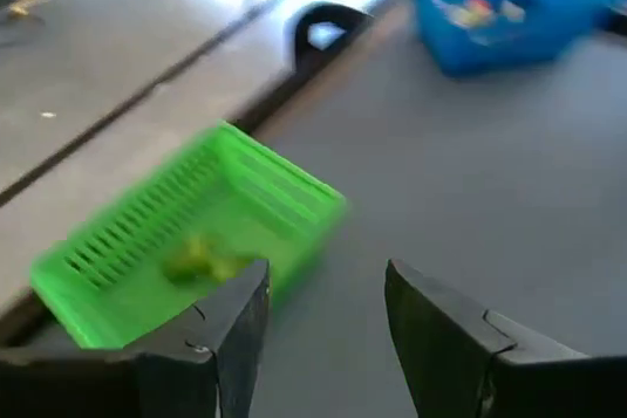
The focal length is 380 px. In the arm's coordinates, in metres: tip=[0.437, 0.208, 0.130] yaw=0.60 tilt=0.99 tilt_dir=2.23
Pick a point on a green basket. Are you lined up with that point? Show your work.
Green basket: pixel (192, 249)
Going straight down, the gripper lands at: (333, 382)
Offset right in the image ~ -0.087 m
Offset up in the image ~ 0.075 m
Image right, in the arm's axes = (cos(yaw), sin(yaw)) = (cos(0.60), sin(0.60)) = (0.825, 0.565)
Image up, in the arm's axes = (-sin(yaw), cos(yaw)) = (-0.565, 0.825)
Move = offset right * image right + offset up * image up = -0.087 * (0.825, 0.565) + 0.075 * (-0.565, 0.825) = (-0.114, 0.013) m
New position = tip + move = (0.437, 0.208) + (-0.114, 0.013) = (0.323, 0.221) m
Length of the move = sqrt((-0.114)**2 + 0.013**2) = 0.115 m
Lined up (within 0.02 m)? 0.115 >= 0.02, so no
